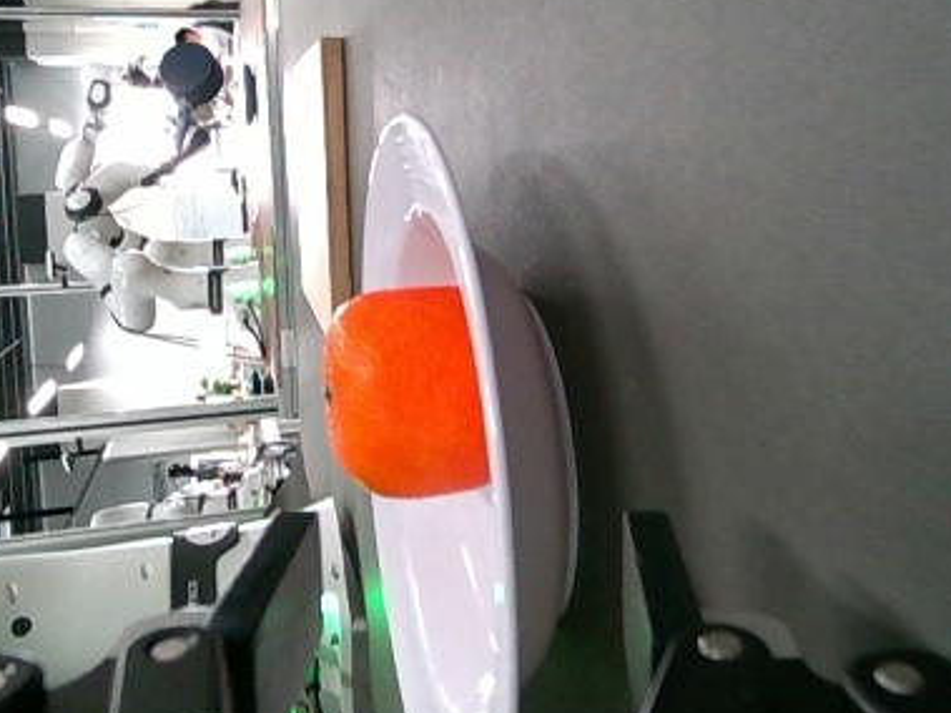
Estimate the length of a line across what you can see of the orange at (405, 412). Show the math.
Actual size: about 6.2 cm
Edges: (393, 288), (414, 498)
Size in pixels = sqrt((414 - 393)^2 + (498 - 288)^2) = 211 px
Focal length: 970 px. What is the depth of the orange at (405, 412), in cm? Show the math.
Distance = focal length * actual size / size in pixels = 970 * 6.2 / 211 = 28.5 cm
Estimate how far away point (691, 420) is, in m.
0.20
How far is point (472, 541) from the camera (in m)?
0.34
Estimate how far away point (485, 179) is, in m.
0.35
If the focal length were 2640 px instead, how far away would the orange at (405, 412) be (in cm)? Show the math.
Distance = focal length * actual size / size in pixels = 2640 * 6.2 / 211 = 77.6 cm
